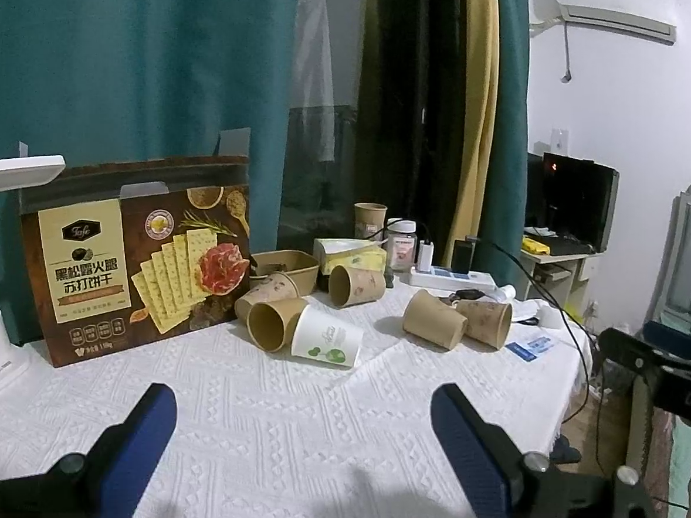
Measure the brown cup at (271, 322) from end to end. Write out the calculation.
Physical size ≈ 7.8 cm
Edge pixels: (260, 349), (281, 299)
Size in pixels = sqrt((281 - 260)^2 + (349 - 299)^2) = 54 px
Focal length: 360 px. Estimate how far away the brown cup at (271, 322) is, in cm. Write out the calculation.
Depth = focal length * physical size / size in pixels = 360 * 7.8 / 54 = 52.0 cm
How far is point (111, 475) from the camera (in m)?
0.066
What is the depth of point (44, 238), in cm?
35.3
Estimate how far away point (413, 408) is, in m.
0.389
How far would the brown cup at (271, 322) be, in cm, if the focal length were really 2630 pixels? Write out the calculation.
Depth = focal length * physical size / size in pixels = 2630 * 7.8 / 54 = 379.9 cm
